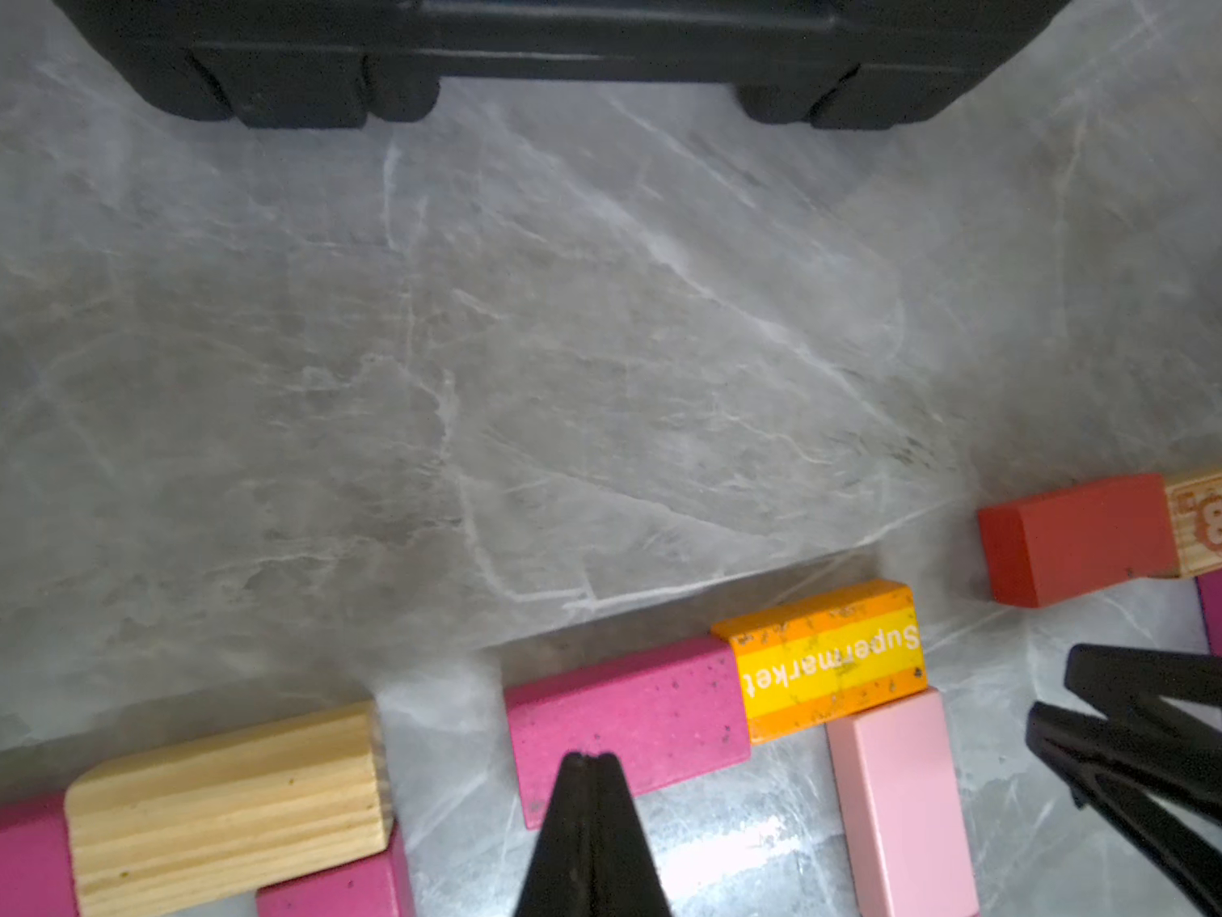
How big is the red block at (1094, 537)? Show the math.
Real span: about 6.3 cm
Opposite edges: (988, 563), (1170, 519)
Span in pixels = sqrt((1170 - 988)^2 + (563 - 519)^2) = 187 px
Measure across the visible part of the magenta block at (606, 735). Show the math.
Real span: about 5.9 cm
Opposite edges: (516, 760), (742, 698)
Span in pixels = sqrt((742 - 516)^2 + (760 - 698)^2) = 234 px
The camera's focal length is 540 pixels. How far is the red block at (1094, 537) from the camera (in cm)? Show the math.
Depth = focal length * real span / span in pixels = 540 * 6.3 / 187 = 18.2 cm
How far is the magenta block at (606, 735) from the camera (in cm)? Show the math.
Depth = focal length * real span / span in pixels = 540 * 5.9 / 234 = 13.6 cm
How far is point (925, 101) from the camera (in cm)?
16.1
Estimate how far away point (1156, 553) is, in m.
0.176
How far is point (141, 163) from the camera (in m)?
0.134
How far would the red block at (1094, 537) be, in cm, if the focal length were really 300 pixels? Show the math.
Depth = focal length * real span / span in pixels = 300 * 6.3 / 187 = 10.1 cm
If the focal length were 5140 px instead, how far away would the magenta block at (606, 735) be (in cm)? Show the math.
Depth = focal length * real span / span in pixels = 5140 * 5.9 / 234 = 129.6 cm
